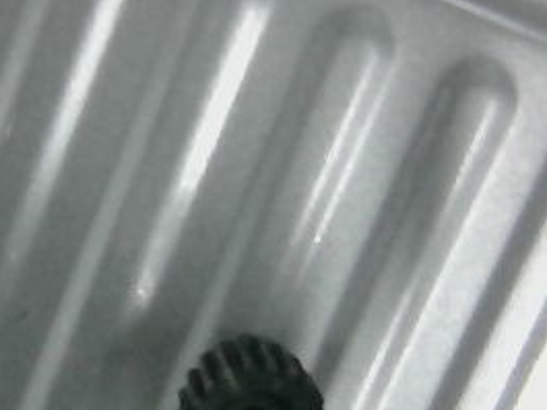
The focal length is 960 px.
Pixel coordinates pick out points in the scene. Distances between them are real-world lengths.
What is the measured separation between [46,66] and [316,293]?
0.176 feet

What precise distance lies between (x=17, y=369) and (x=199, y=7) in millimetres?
61

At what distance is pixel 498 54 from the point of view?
14.8cm

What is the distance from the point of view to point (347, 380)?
0.15 m

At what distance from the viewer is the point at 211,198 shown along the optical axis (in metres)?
0.14

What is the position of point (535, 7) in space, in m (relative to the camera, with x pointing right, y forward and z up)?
(0.038, 0.148, 0.029)

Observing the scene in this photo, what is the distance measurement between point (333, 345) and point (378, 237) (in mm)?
18

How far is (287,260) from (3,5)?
0.06m

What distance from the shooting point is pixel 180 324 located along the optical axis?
14.7cm

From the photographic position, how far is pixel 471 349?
156 mm

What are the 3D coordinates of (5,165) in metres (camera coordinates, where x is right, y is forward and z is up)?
(-0.040, 0.139, 0.006)

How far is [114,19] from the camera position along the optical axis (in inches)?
5.42

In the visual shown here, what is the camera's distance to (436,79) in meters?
0.15

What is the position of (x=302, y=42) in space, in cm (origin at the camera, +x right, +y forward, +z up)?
(0.4, 14.3, 2.4)

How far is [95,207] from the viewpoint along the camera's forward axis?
0.466ft

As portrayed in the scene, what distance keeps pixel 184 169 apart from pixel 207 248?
1.3 cm

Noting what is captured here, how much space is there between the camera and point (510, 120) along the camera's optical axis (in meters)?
0.15

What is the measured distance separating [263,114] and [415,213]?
0.093ft
